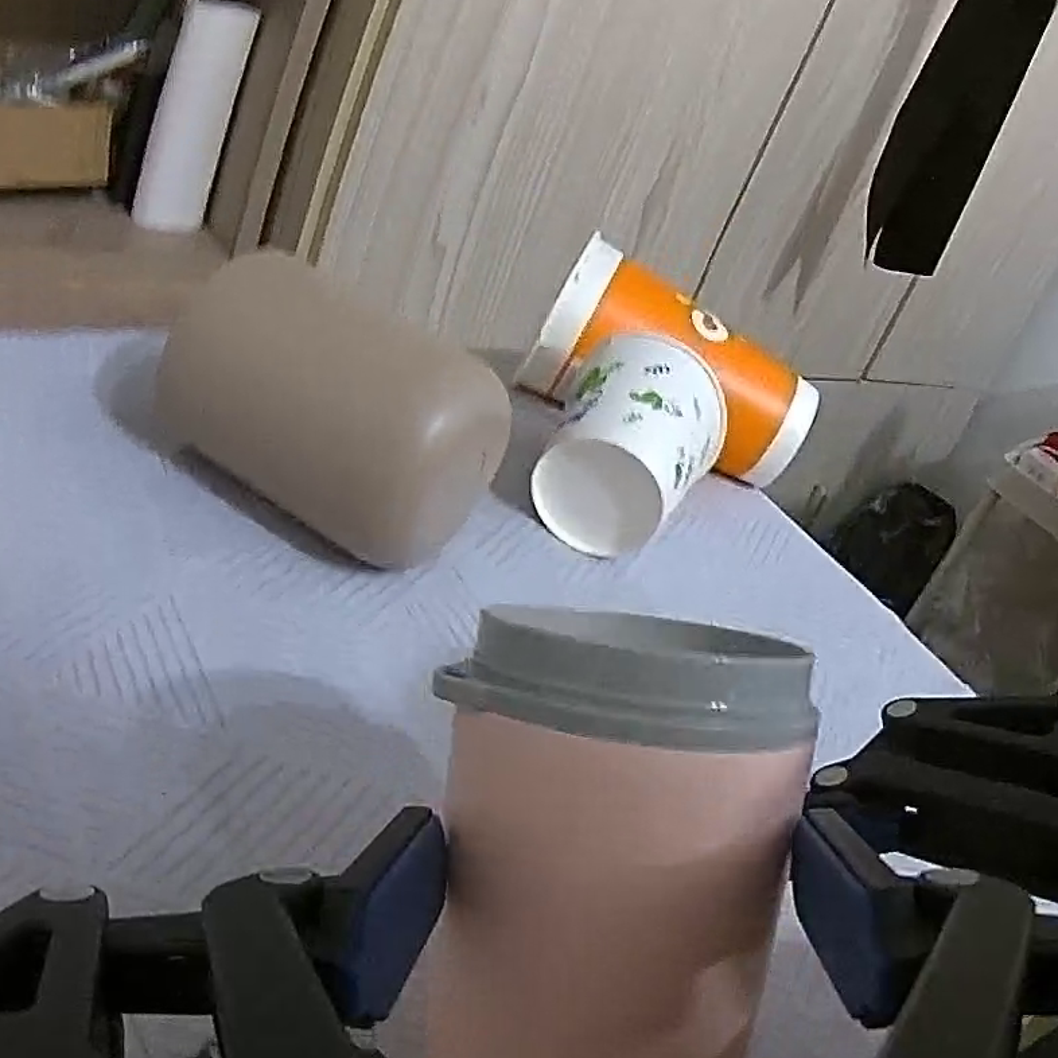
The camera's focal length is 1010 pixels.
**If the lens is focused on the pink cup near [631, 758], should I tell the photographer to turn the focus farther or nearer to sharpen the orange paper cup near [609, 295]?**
farther

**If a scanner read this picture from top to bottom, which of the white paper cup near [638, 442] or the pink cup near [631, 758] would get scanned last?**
the pink cup

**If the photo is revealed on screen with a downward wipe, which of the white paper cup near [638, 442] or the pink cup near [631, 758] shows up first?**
the white paper cup

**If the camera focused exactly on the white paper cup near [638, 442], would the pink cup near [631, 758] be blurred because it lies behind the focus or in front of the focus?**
in front of the focus

